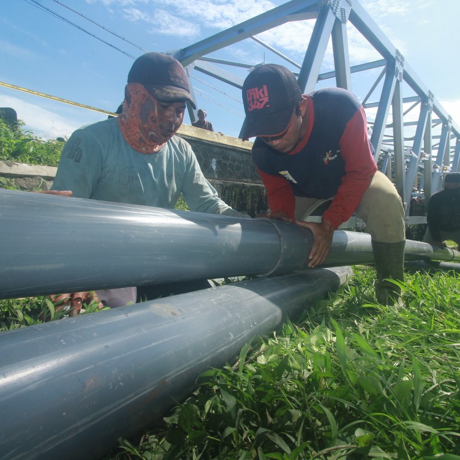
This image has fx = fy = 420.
Q1. Before I do anything, I need to know how wide the black baseball cap at pixel (x=268, y=100) is. Reply in plain English.
A1. About 0.20 m, judging by the image.

Q2. What width must the gripper clear to close on the black rubber boot at pixel (x=388, y=271)? Reply in plain English.
A2. The black rubber boot at pixel (x=388, y=271): about 0.11 m.

Q3. I want to know how far the black rubber boot at pixel (x=388, y=271) is from the camera. Reply in plain English.
A3. Maybe 1.77 m.

